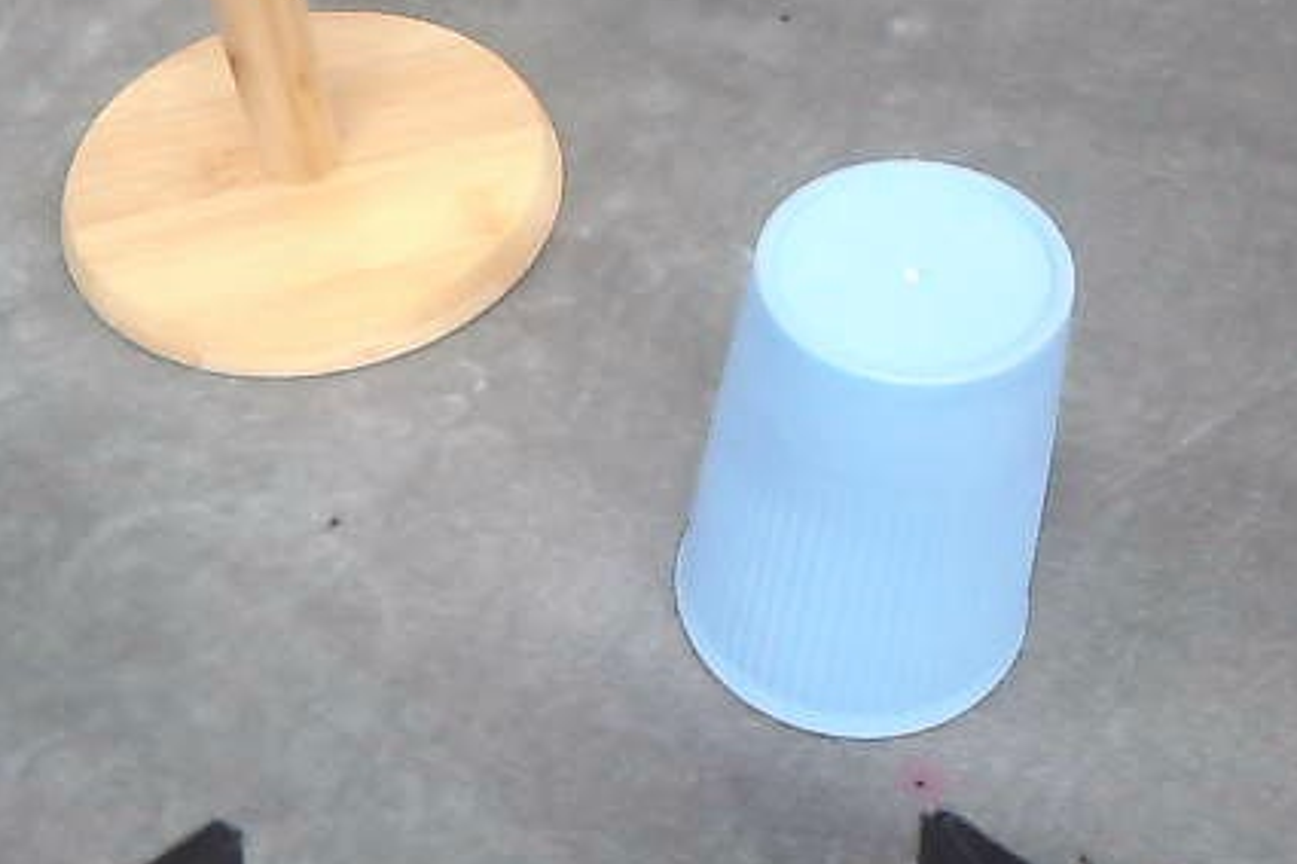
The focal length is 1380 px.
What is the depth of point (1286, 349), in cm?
37.1
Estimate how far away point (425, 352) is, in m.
0.386
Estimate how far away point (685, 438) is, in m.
0.365
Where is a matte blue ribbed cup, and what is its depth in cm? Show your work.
Position in the image: (852, 569)
Endpoints: (828, 734), (924, 162)
Apparent size = √((924 - 828)² + (734 - 162)²) = 580 px
Actual size ≈ 12.6 cm
Distance = focal length · actual size / apparent size = 1380 · 12.6 / 580 = 30.0 cm
